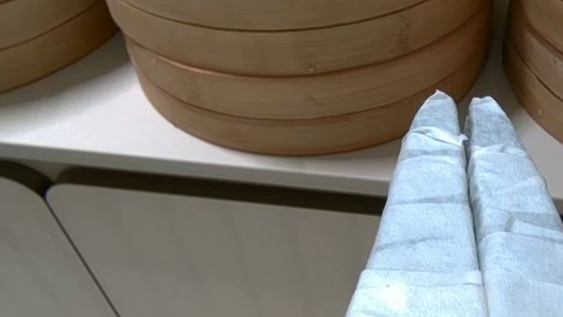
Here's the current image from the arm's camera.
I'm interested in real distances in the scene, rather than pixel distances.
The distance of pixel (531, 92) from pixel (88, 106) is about twelve inches.
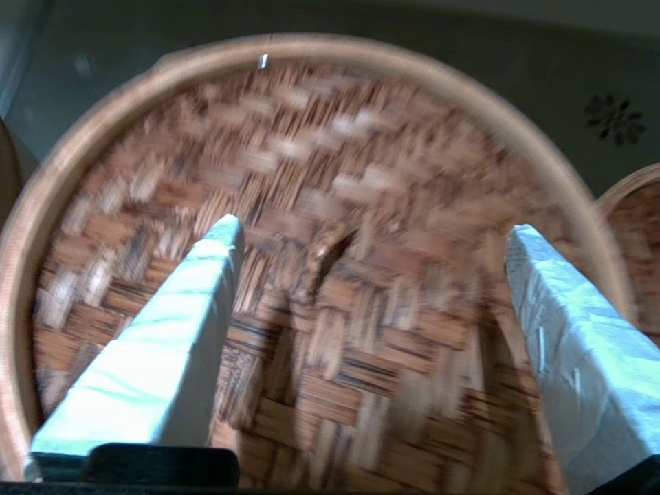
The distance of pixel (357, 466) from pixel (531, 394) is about three inches.
